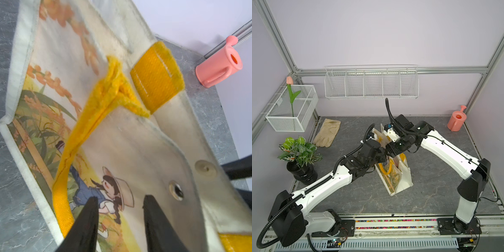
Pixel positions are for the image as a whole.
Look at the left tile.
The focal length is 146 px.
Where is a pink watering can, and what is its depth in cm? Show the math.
Pixel: (219, 65)
Edge pixels: (213, 54), (232, 74)
Size in the image = sqrt((232 - 213)^2 + (74 - 54)^2) = 28 px
Actual size: about 9.5 cm
Depth = focal length * actual size / size in the image = 146 * 9.5 / 28 = 49.5 cm
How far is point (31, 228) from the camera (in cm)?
21.4
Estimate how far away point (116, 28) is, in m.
0.09
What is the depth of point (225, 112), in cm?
60.9
